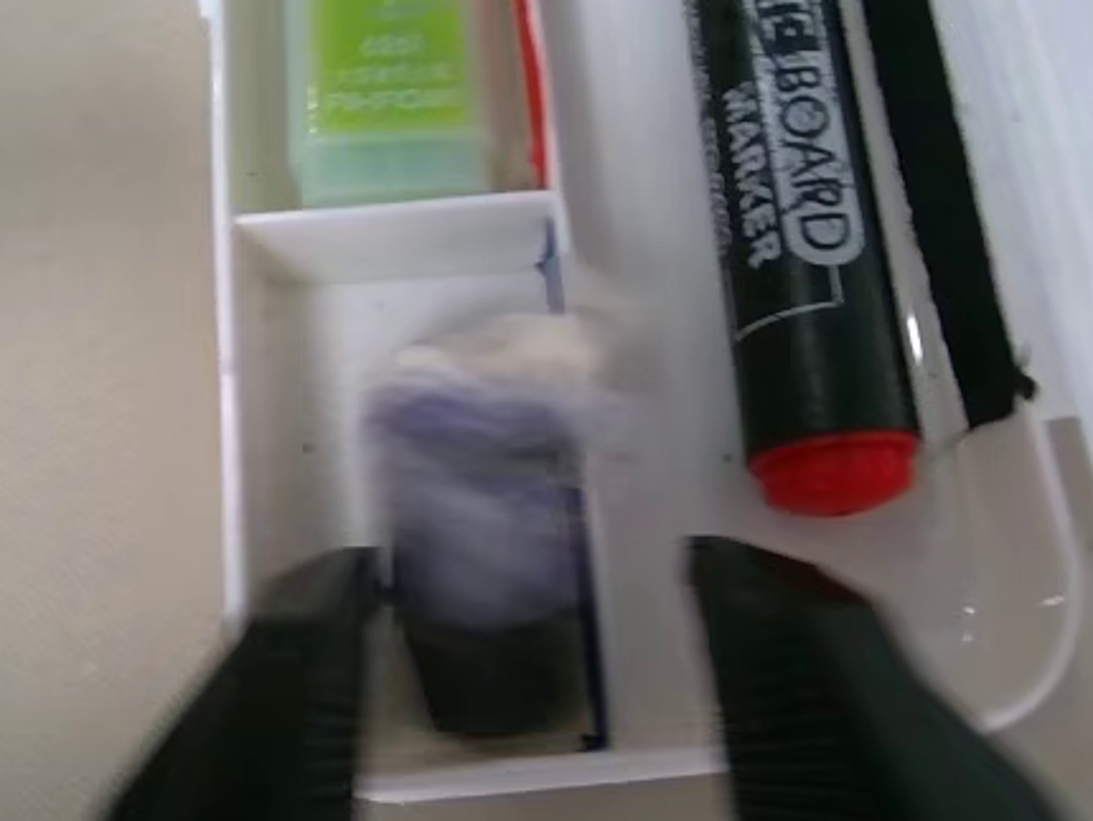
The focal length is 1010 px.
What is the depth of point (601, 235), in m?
0.13
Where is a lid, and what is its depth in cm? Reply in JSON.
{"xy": [1061, 16], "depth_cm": 11.6}
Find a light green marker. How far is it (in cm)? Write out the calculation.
Position in the image: (390, 125)
Opposite edges: (290, 42), (476, 38)
Size in pixels = √((476 − 290)² + (42 − 38)²) = 186 px
Actual size ≈ 2.2 cm
Distance = focal length × actual size ÷ size in pixels = 1010 × 2.2 ÷ 186 = 11.9 cm
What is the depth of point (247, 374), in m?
0.12
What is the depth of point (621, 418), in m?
0.12
